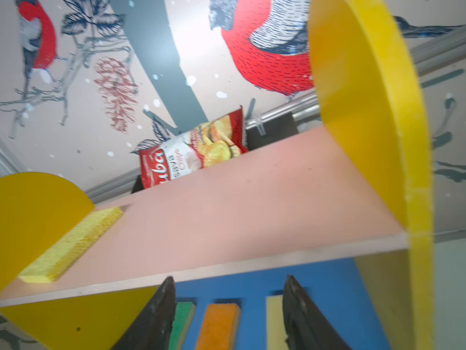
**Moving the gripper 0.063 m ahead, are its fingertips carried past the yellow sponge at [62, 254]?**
No.

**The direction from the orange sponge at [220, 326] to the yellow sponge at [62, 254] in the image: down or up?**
Up.

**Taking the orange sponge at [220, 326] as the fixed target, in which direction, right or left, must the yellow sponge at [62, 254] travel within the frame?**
Right.

